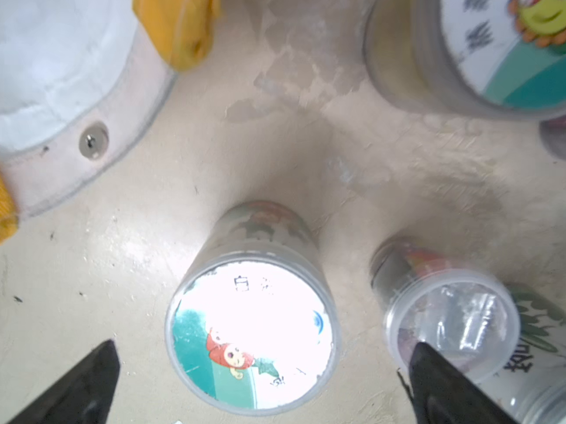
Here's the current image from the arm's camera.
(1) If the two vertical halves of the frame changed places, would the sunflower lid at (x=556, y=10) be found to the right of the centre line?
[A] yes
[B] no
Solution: B
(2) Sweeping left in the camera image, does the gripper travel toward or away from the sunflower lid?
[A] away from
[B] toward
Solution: A
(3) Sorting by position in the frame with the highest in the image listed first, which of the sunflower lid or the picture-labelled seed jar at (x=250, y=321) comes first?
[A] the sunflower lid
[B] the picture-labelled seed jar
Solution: A
